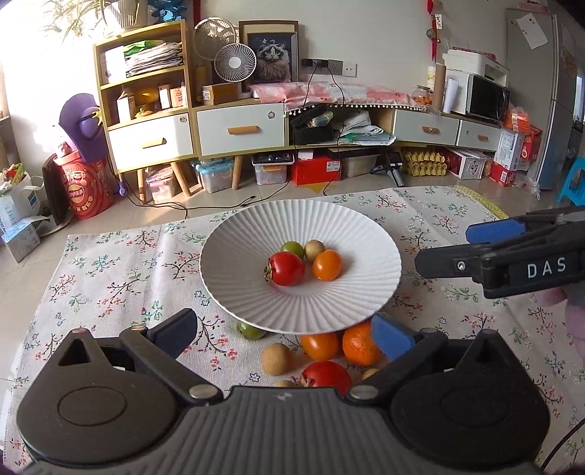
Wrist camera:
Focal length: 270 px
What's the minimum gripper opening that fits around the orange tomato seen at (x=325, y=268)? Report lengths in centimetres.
3.0 cm
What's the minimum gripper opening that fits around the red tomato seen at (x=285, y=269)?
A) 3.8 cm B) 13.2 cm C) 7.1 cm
A
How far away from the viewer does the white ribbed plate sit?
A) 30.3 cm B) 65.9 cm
A
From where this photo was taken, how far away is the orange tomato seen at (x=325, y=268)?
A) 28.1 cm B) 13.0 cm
A
